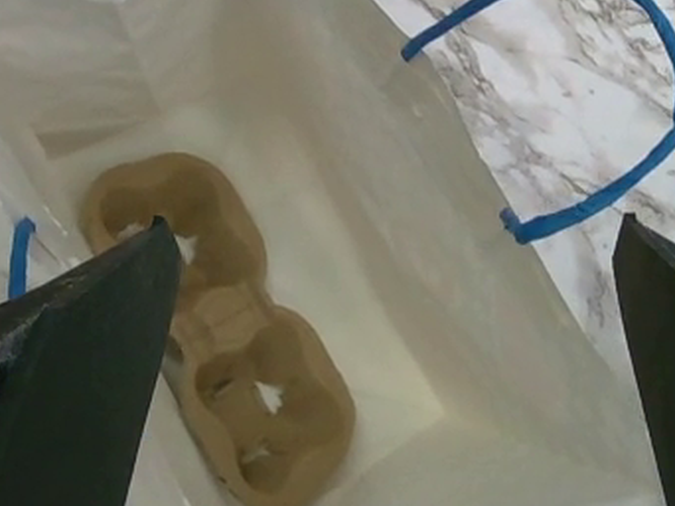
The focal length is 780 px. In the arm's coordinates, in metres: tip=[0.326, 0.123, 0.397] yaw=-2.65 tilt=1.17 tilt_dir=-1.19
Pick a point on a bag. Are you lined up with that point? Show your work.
Bag: pixel (237, 48)
Spot straight below the gripper: (275, 329)
Gap right in the picture: about -0.032 m
Gap up in the picture: about 0.145 m
Picture right, in the arm's axes = (cos(yaw), sin(yaw)) = (cos(-2.65), sin(-2.65)) = (-0.882, -0.472)
Picture up, in the arm's axes = (-sin(yaw), cos(yaw)) = (0.472, -0.882)
Move = gap right * picture right + gap up * picture up = -0.032 * (-0.882, -0.472) + 0.145 * (0.472, -0.882) = (0.097, -0.113) m
Goal = tip + move = (0.326, 0.123) + (0.097, -0.113) = (0.423, 0.010) m
Length of the move = sqrt(0.097^2 + (-0.113)^2) = 0.149 m
Lined up (within 0.02 m)? 0.149 >= 0.02, so no
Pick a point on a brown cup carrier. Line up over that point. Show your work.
Brown cup carrier: pixel (265, 398)
Spot straight below the gripper: (275, 329)
Gap right in the picture: about -0.003 m
Gap up in the picture: about -0.042 m
Picture right, in the arm's axes = (cos(yaw), sin(yaw)) = (cos(-2.65), sin(-2.65)) = (-0.882, -0.472)
Picture up, in the arm's axes = (-sin(yaw), cos(yaw)) = (0.472, -0.882)
Move = gap right * picture right + gap up * picture up = -0.003 * (-0.882, -0.472) + (-0.042) * (0.472, -0.882) = (-0.017, 0.038) m
Goal = tip + move = (0.326, 0.123) + (-0.017, 0.038) = (0.309, 0.161) m
Length of the move = sqrt((-0.017)^2 + 0.038^2) = 0.042 m
Lined up before the move (within 0.02 m)? 0.042 >= 0.02, so no
